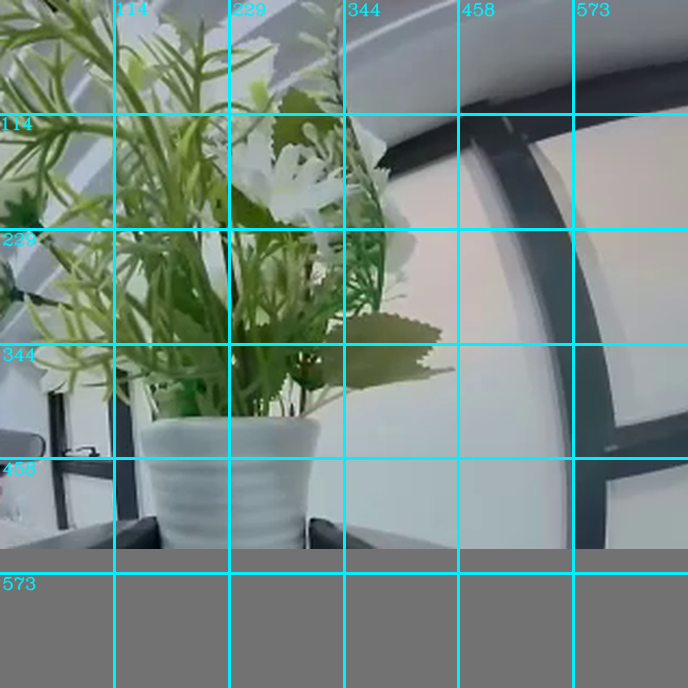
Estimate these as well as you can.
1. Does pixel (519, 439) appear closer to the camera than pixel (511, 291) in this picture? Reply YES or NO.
YES
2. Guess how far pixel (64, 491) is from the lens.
That's 122.9 cm.
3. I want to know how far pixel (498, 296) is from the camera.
Roughly 84.0 cm.
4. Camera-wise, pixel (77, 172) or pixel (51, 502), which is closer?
It's pixel (77, 172).
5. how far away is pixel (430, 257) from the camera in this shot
93.2 cm.
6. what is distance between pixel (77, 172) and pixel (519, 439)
About 153.1 cm.
